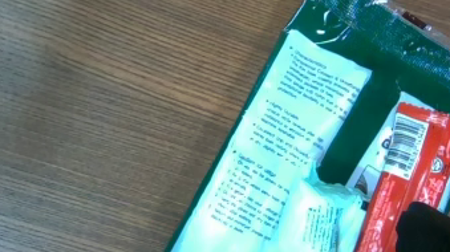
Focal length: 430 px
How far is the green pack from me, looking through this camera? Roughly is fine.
~0.25 metres.
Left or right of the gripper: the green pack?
Right.
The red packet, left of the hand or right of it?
Right.
